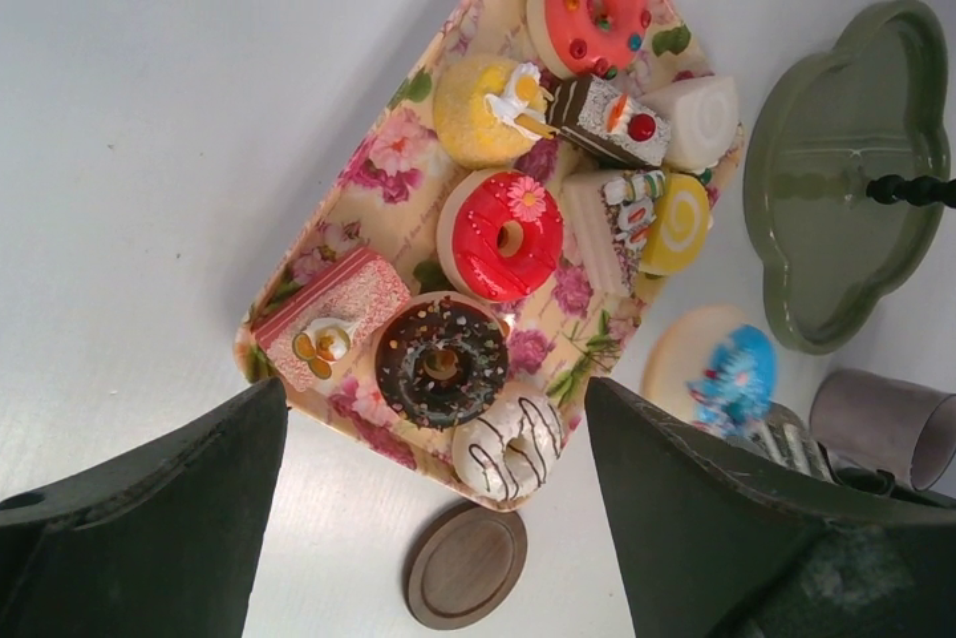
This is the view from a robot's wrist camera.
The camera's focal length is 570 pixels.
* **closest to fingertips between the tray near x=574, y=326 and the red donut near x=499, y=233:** the red donut
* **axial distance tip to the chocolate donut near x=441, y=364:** 8.1 cm
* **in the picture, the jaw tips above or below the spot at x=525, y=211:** below
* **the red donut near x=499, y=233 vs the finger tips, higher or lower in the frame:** higher
